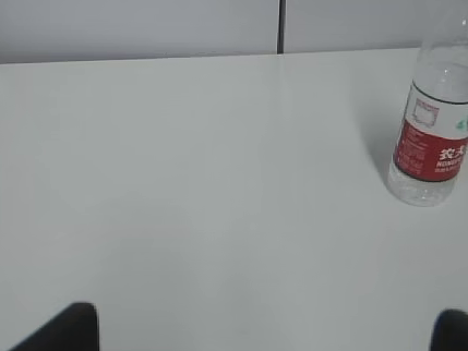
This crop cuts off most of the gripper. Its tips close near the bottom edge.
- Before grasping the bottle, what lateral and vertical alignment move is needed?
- 14.9cm right / 2.4cm up
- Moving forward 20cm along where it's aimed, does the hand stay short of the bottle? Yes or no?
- yes
